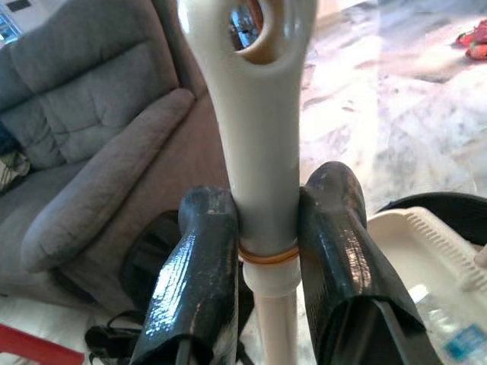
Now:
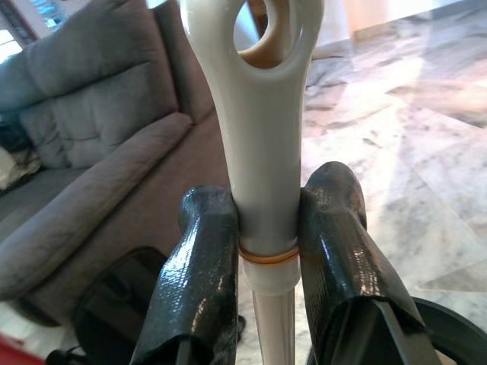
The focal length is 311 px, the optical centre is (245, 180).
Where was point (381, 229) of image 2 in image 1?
[376, 174]
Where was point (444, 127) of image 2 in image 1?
[411, 88]
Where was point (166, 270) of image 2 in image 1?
on the gripper
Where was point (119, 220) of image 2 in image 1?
[146, 186]
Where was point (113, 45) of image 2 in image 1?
[117, 24]
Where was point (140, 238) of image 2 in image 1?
[166, 203]
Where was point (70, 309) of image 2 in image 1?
[111, 274]
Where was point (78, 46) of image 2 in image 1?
[78, 29]
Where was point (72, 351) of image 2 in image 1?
[110, 325]
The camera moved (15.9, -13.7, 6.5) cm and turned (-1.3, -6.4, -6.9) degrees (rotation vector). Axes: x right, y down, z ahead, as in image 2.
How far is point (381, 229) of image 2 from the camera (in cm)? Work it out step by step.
In image 1: (376, 174)
Lens distortion: small
Without the rotation = (376, 174) rotated by (1.3, 6.4, 6.9) degrees = (419, 185)
Disparity in y = 185 − 229 = -44 px
Pixels from centre = 185 − 180 = 5 px
Depth = (focal length × move down − pixels from centre × move ahead) ÷ disparity = (311 × (-13.7) − 5 × 6.5) ÷ (-44) = (-4260.7 − 32.5) ÷ (-44) = -4293.2 ÷ (-44) = 97.6 cm
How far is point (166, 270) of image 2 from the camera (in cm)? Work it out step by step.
In image 1: it moves with the camera, so can't triangulate
Depth ≈ 6.7 cm
